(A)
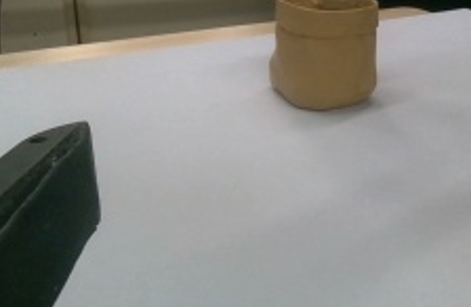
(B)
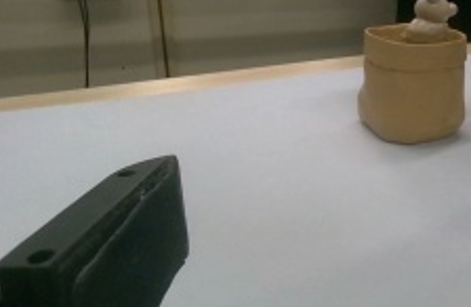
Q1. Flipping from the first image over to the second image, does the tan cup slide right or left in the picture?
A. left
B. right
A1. B. right

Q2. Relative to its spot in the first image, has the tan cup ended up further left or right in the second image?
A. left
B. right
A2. B. right

